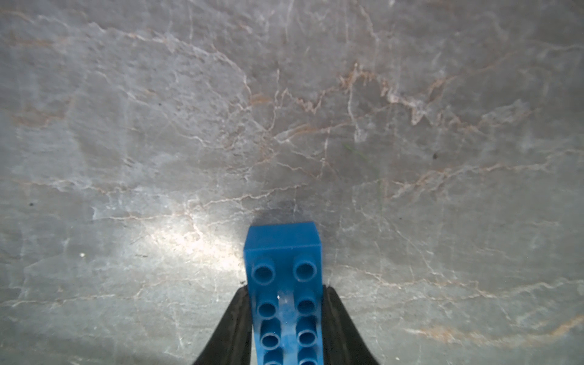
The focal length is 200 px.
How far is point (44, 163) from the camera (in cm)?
8.8
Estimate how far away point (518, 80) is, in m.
0.085
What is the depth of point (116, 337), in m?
0.114
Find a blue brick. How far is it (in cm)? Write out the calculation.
Pixel: (283, 251)
Opposite edges: (249, 294), (322, 293)
Apparent size = √((322 − 249)² + (294 − 293)²) = 73 px
Actual size ≈ 3.1 cm
Depth = focal length × actual size ÷ apparent size = 200 × 3.1 ÷ 73 = 8.5 cm
